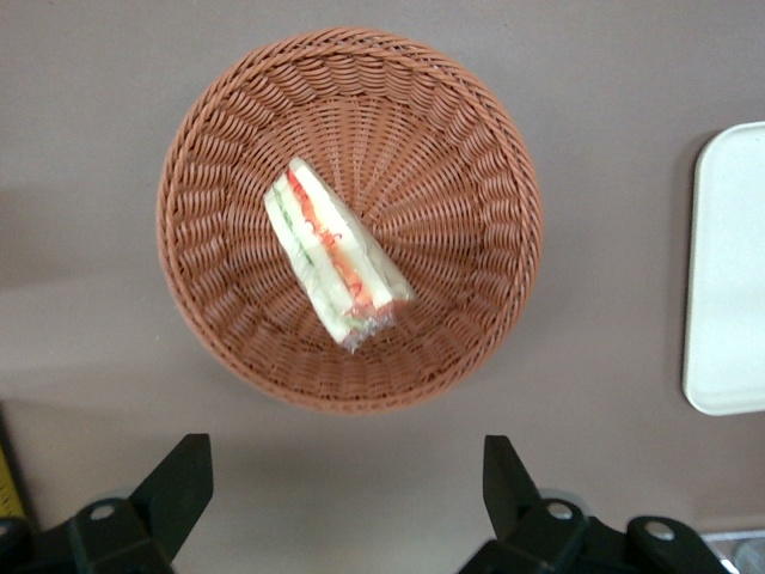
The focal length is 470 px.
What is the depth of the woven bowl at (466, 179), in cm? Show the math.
Actual span: about 28.7 cm
Edges: (212, 83), (485, 356)
Span in the image = sqrt((485 - 212)^2 + (356 - 83)^2) = 386 px
Distance from the camera = focal length * actual span / span in the image = 470 * 28.7 / 386 = 34.9 cm
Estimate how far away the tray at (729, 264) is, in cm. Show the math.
Actual span: about 26.5 cm
Edges: (723, 130), (723, 415)
Span in the image = 415 - 130 = 285 px
Distance from the camera = focal length * actual span / span in the image = 470 * 26.5 / 285 = 43.7 cm
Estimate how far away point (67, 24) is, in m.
0.36
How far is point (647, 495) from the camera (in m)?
0.48
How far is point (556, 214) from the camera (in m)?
0.40
